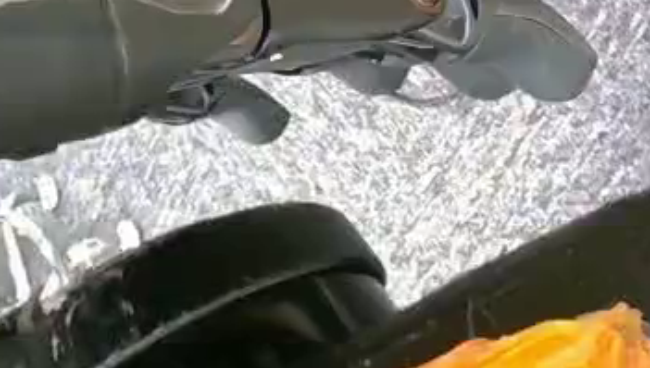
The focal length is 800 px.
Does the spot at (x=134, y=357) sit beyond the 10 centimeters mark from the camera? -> yep
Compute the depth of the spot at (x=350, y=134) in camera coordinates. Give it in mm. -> 808 millimeters
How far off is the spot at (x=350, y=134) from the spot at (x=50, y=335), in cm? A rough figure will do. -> 67 centimeters
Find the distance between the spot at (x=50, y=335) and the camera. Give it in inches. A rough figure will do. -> 6 inches
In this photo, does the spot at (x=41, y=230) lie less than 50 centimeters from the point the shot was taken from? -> nope
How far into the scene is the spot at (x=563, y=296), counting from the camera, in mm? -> 156 millimeters
